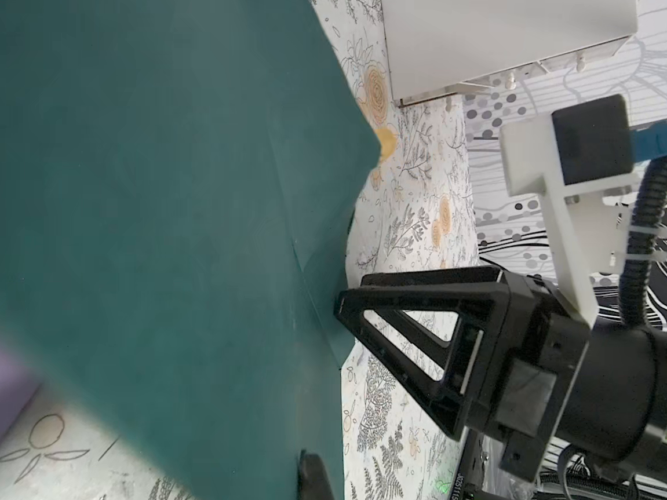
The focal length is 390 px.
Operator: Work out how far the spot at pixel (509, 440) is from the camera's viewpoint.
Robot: About 16.6 cm from the camera.
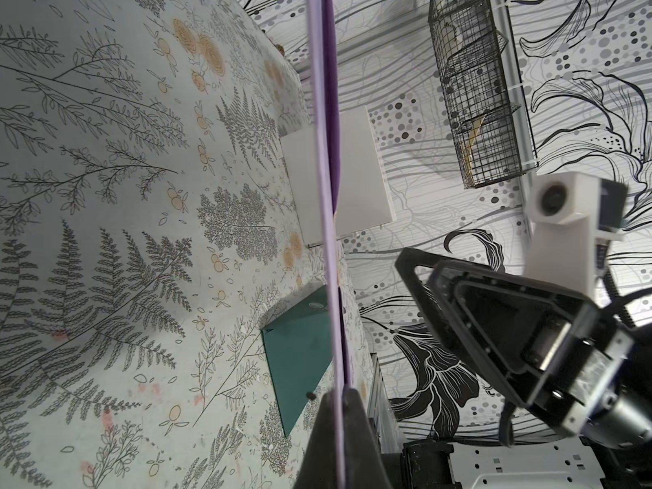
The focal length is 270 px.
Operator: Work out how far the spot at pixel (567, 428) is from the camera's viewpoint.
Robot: About 13.6 cm from the camera.
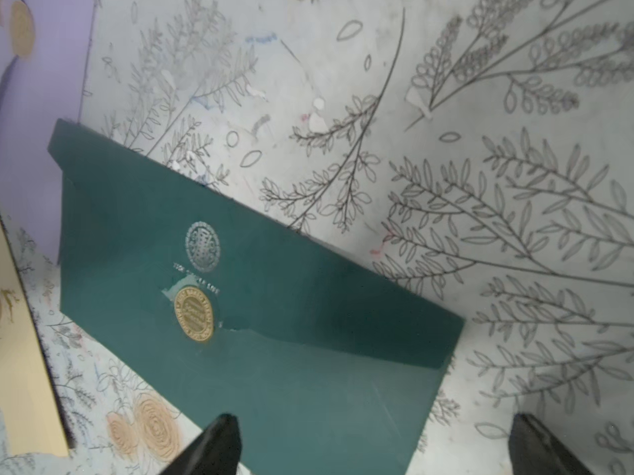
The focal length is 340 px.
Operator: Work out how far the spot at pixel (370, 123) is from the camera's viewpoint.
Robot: About 10.4 cm from the camera.
